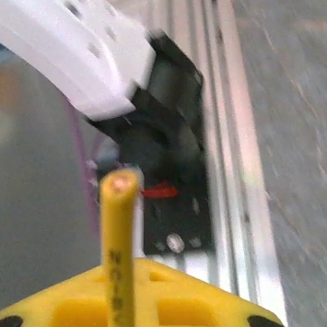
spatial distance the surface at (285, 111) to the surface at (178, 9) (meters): 0.235
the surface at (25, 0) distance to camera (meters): 0.183
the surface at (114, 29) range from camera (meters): 0.229
